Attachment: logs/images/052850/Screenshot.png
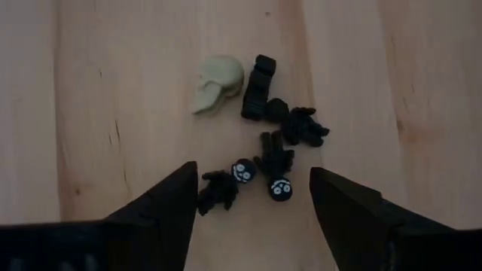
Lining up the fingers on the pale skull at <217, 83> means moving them 2 cm to the left and 4 cm up.
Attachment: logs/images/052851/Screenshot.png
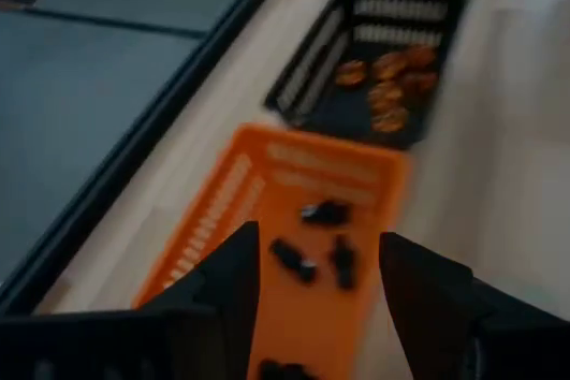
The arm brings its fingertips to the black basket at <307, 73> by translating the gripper 1 cm to the left, 5 cm up and 20 cm forward.
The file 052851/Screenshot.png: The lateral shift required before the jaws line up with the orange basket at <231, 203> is 6 cm to the left.
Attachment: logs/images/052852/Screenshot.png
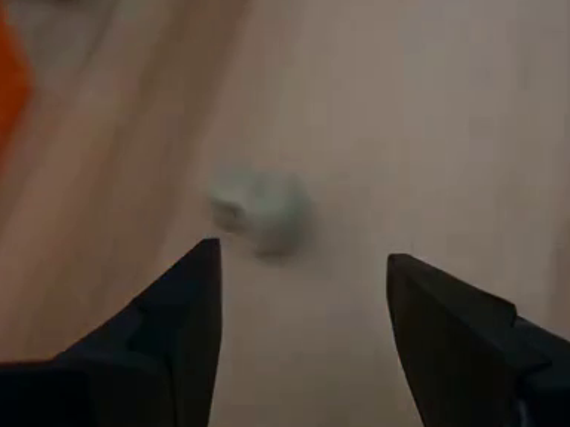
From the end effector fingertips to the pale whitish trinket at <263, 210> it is 4 cm.
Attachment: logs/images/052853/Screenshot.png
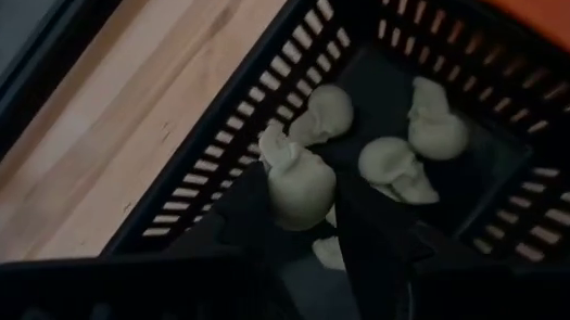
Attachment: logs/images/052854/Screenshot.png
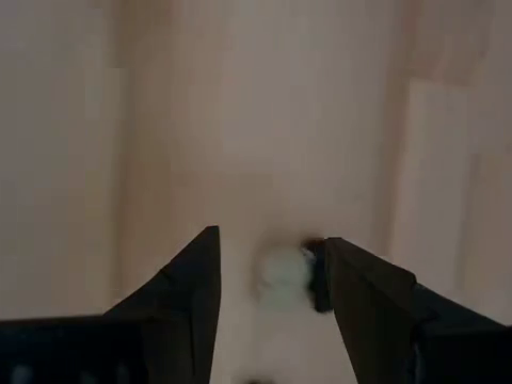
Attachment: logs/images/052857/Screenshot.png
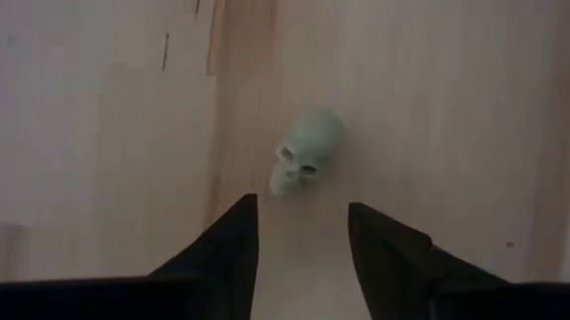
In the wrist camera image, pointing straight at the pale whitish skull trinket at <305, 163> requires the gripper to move up.
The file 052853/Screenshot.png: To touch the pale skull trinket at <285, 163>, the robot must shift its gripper 1 cm to the left, 1 cm up and 0 cm forward.
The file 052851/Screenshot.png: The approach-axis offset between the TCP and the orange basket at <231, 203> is 12 cm.
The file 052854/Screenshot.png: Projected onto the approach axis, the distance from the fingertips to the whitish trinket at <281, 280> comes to 5 cm.
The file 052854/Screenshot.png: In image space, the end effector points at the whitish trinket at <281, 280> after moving down.
